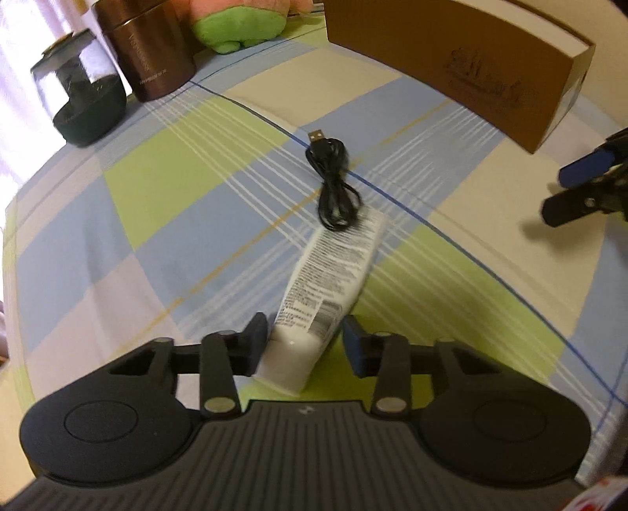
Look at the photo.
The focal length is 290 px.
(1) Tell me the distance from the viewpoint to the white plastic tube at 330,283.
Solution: 16.5 cm
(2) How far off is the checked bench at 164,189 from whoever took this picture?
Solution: 25.2 cm
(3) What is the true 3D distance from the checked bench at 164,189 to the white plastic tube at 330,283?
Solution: 18.8 cm
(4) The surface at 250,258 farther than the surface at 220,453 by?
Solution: 15.9 cm
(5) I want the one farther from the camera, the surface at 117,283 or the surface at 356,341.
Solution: the surface at 117,283
